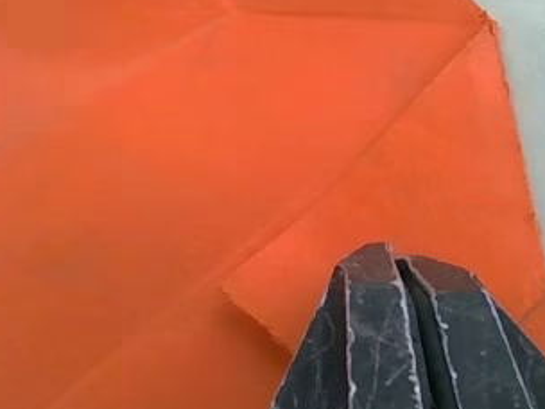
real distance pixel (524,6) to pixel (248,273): 8.4 cm
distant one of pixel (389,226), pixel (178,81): pixel (178,81)
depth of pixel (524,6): 14.4 cm
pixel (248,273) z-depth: 11.3 cm
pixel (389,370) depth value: 6.5 cm
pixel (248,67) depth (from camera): 14.1 cm
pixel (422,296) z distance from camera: 7.6 cm
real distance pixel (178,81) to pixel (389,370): 8.9 cm
